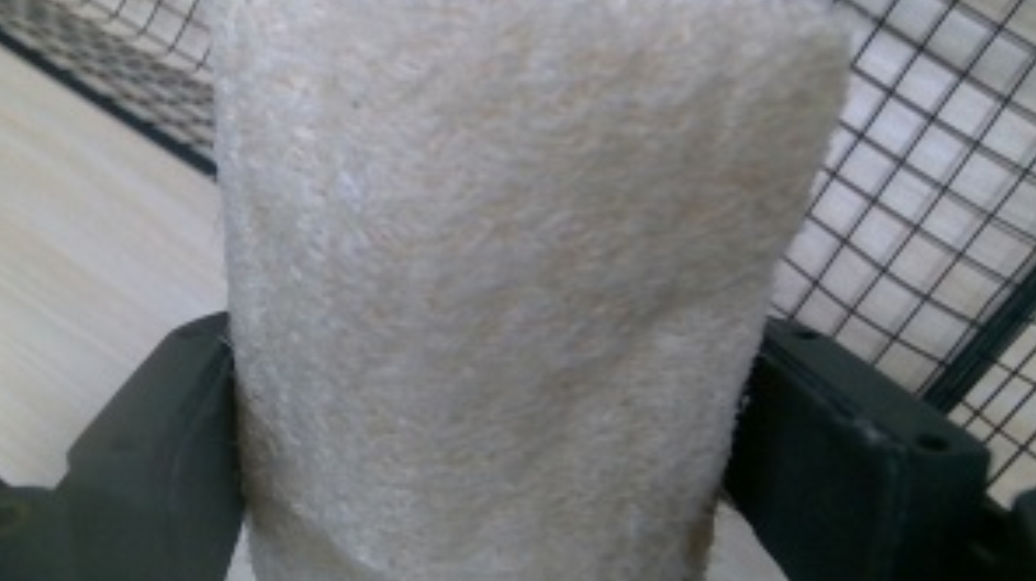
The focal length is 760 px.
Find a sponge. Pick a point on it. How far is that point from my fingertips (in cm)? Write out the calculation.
Where the fingertips would meet: pixel (479, 358), depth: about 11.2 cm
Sponge: pixel (502, 299), depth: about 5.9 cm
Forward = object depth - fingertip depth = 5.9 - 11.2 = -5.3 cm
Right of the fingertips: about -0.2 cm
Down from the fingertips: about -0.8 cm
Total distance = sqrt(forward^2 + right^2 + down^2) = sqrt((-5.3)^2 + (-0.2)^2 + (-0.8)^2) = 5.4 cm
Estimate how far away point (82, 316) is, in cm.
30.1
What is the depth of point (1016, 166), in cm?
19.7
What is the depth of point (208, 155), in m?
0.18
